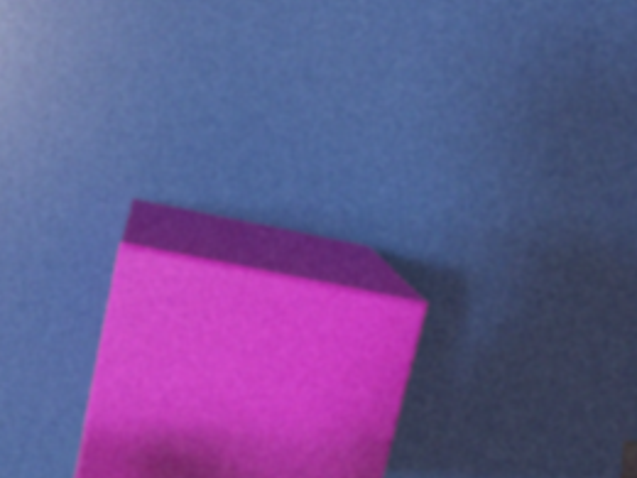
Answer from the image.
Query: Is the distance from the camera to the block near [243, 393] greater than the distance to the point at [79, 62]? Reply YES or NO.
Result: NO
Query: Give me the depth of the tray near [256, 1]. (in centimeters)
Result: 16.2
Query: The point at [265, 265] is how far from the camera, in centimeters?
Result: 13.2
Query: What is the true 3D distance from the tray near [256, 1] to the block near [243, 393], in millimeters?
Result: 67
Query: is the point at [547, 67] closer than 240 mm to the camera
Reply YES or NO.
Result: YES
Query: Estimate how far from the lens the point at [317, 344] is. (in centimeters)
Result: 13.1
